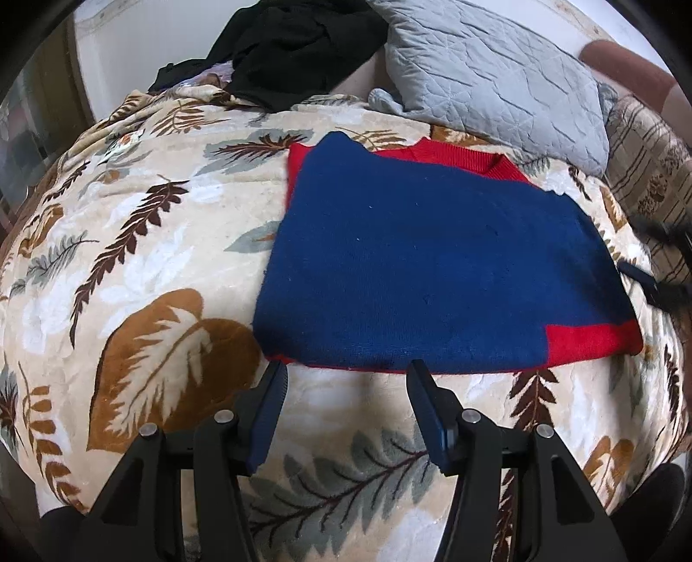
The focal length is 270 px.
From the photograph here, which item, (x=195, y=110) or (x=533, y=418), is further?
(x=195, y=110)

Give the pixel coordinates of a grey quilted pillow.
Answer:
(493, 74)

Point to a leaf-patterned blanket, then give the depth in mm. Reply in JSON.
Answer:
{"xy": [143, 242], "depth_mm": 202}

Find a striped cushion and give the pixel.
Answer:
(649, 173)

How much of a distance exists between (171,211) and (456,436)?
0.300 m

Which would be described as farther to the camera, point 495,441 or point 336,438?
point 336,438

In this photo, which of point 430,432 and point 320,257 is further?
point 320,257

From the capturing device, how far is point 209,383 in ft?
0.477

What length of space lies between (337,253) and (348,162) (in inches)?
4.81

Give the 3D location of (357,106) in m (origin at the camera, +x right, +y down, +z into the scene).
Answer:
(0.024, -0.357, 0.404)

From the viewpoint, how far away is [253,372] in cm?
15.6

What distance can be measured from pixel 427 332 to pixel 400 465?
8.4 cm

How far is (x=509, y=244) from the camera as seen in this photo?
8.19 inches

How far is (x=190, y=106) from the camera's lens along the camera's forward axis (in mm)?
359

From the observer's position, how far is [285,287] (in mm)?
157

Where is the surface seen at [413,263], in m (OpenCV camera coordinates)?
(0.049, -0.024, 0.185)

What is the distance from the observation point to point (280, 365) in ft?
0.369

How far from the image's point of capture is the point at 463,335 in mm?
160

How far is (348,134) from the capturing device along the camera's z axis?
1.095 ft

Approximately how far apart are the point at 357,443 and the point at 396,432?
0.025m
